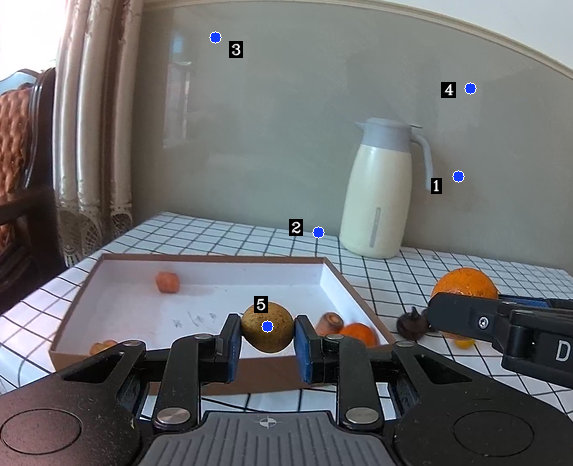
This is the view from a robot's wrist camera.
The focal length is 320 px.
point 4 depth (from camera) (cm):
60.0
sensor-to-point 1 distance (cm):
66.2
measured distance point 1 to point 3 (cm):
64.3
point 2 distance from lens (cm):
73.5
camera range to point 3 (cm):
63.5
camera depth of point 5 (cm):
13.5
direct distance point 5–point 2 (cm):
60.7
